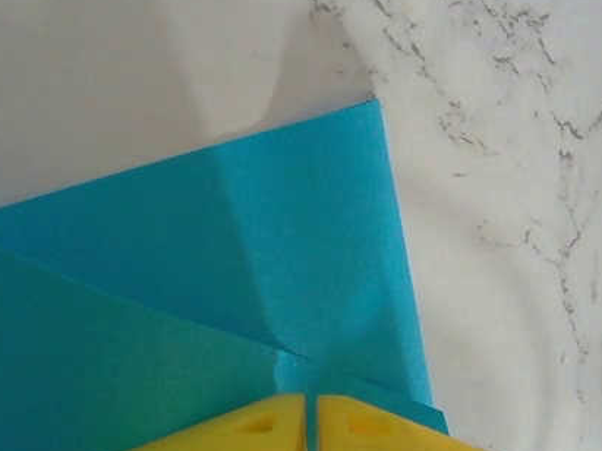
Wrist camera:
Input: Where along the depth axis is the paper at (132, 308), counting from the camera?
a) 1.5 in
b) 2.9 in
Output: b)
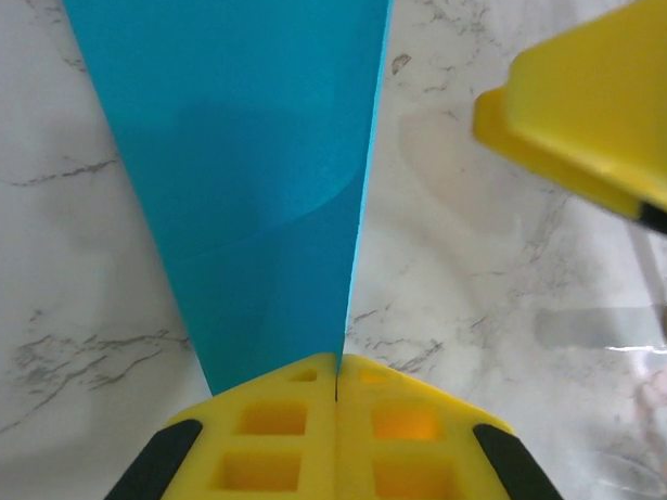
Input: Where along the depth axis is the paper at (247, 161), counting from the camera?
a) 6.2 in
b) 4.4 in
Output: b)
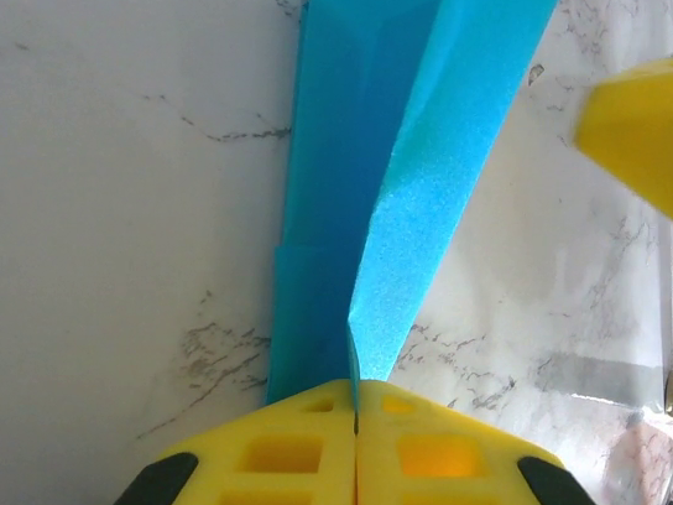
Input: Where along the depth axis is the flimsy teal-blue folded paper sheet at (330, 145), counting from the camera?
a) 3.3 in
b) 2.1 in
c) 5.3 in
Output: a)
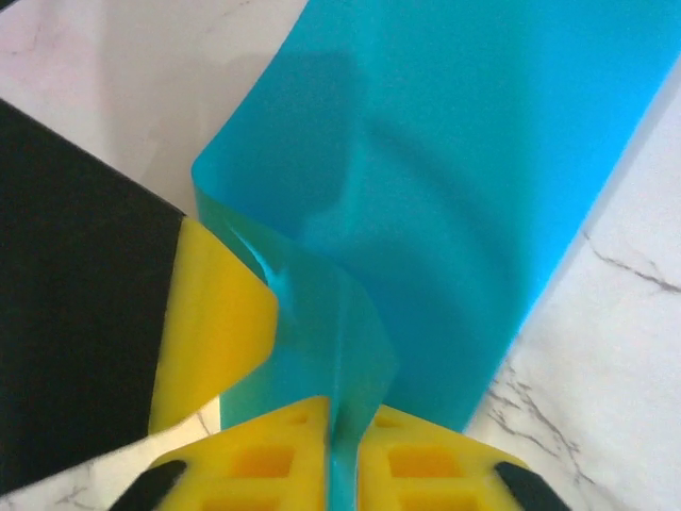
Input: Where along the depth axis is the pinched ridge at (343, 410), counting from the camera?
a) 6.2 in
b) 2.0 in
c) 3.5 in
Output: c)
